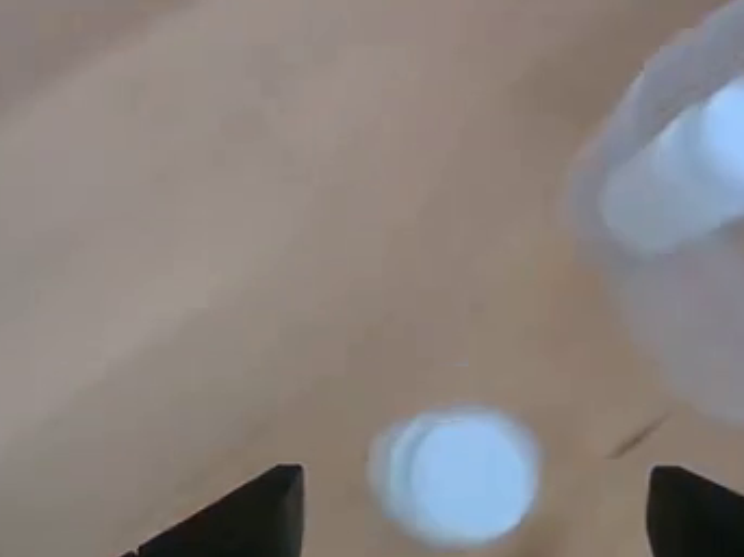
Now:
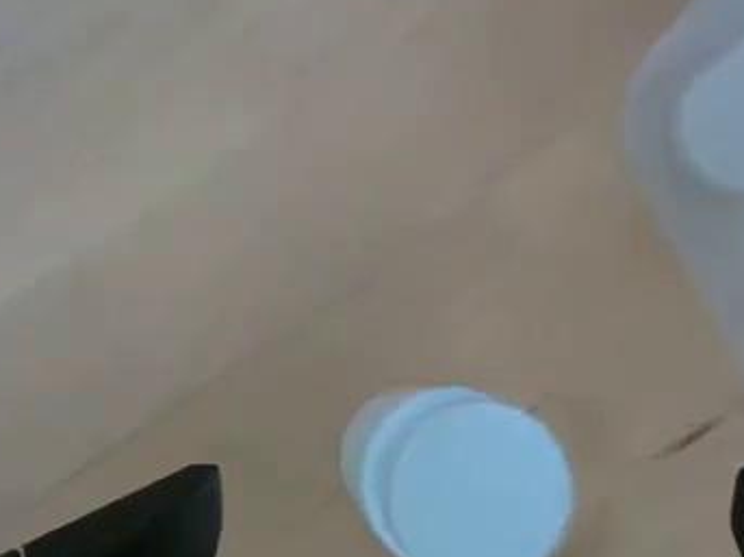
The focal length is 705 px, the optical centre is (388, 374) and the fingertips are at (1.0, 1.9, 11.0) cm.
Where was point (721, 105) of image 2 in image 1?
[624, 198]
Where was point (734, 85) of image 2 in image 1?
[630, 184]
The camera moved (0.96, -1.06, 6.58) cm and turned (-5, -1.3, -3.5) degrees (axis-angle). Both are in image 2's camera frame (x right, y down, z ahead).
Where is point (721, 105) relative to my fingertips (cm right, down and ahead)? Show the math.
In image 1: (624, 198)
Lens distortion: small
With the camera's turn undone = (624, 198) rotated by (5, 1.3, 3.5) degrees = (661, 145)
Parallax in x = 661 - 721 = -60 px
Pixels from centre = 661 - 388 = 273 px
Depth = (focal length * move right - pixels from centre * move ahead) / parallax = (705 * 0.96 - 273 * 6.58) / (-60) = (676.8 - 1796.34) / (-60) = -1119.54 / (-60) = 18.7 cm
Right of the camera = (x - centre x) * depth / focal length = (721 - 388) * 18.7 / 705 = 8.8 cm
Down from the camera = (y - centre y) * depth / focal length = (105 - 374) * 18.7 / 705 = -7.1 cm
Offset = (right, down, depth) - fingertips = (8.8, -7.1, 18.7) - (1.0, 1.9, 11.0) = (7.8, -9.0, 7.7) cm
If I closed now, would that point be between the fingertips? no
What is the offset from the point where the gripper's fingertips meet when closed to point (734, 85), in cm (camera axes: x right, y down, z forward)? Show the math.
In image 1: (630, 184)
Lens distortion: small
With the camera's turn undone = (630, 184) rotated by (5, 1.3, 3.5) degrees = (668, 131)
Parallax in x = 668 - 734 = -66 px
Pixels from centre = 668 - 388 = 280 px
Depth = (focal length * move right - pixels from centre * move ahead) / parallax = (705 * 0.96 - 280 * 6.58) / (-66) = (676.8 - 1842.4) / (-66) = -1165.6 / (-66) = 17.7 cm
Right of the camera = (x - centre x) * depth / focal length = (734 - 388) * 17.7 / 705 = 8.7 cm
Down from the camera = (y - centre y) * depth / focal length = (85 - 374) * 17.7 / 705 = -7.3 cm
Offset = (right, down, depth) - fingertips = (8.7, -7.3, 17.7) - (1.0, 1.9, 11.0) = (7.7, -9.2, 6.7) cm
If I closed now, would that point be between the fingertips? no
